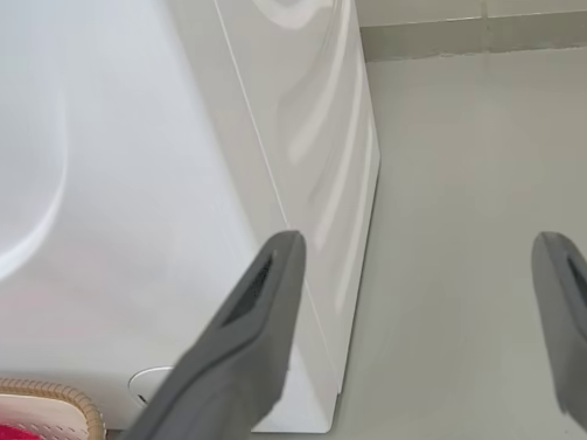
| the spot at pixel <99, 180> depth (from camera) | 37 centimeters |
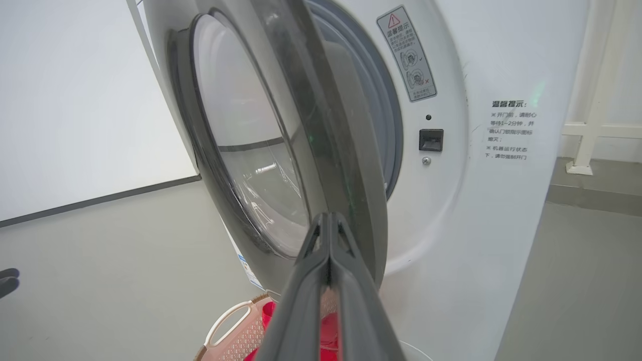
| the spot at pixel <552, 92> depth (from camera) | 17 centimeters |
